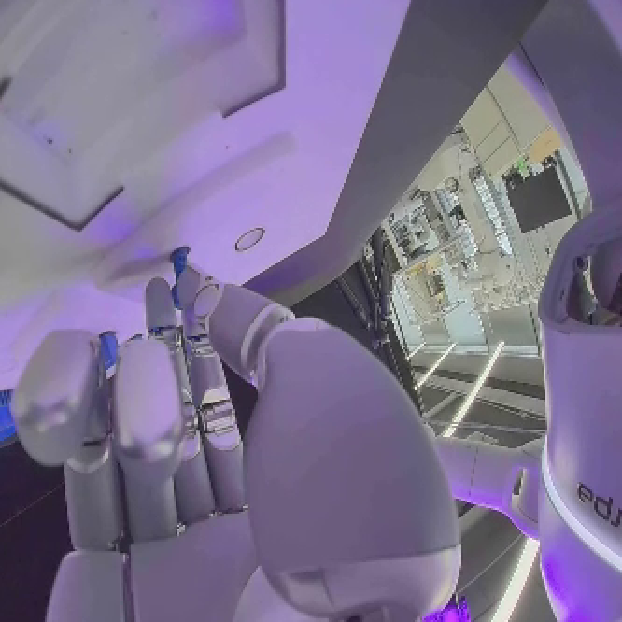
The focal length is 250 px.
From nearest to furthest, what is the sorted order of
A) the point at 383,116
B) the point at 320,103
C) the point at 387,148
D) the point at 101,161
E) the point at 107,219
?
the point at 101,161, the point at 107,219, the point at 320,103, the point at 383,116, the point at 387,148

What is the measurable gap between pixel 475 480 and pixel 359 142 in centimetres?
45.4

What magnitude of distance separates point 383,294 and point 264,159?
62.8 centimetres

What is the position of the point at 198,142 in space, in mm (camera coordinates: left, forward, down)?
(37, 77, -49)

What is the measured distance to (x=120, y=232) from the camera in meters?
0.08

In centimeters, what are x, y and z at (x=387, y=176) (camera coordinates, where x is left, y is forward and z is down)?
(-7.5, 23.0, -10.3)

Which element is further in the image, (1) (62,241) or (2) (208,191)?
(2) (208,191)

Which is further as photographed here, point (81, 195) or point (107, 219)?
point (107, 219)

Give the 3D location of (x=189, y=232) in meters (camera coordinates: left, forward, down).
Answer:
(0.060, 0.116, -0.034)

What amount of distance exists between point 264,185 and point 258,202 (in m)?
0.01

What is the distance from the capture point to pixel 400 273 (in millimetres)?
3246

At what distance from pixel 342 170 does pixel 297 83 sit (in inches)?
3.59

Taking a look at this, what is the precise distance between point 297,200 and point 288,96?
0.274 feet

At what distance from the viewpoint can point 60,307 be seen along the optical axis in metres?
0.08

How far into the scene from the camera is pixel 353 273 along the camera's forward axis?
774 mm

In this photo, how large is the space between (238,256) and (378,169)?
0.425ft

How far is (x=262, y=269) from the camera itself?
25.6cm

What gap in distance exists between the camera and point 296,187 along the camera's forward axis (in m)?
0.15

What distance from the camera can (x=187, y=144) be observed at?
0.07 m

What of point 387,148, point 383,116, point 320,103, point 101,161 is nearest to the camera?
point 101,161

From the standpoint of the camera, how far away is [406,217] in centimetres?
356.5

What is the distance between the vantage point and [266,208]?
0.15 metres

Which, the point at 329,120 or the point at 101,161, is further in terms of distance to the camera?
the point at 329,120
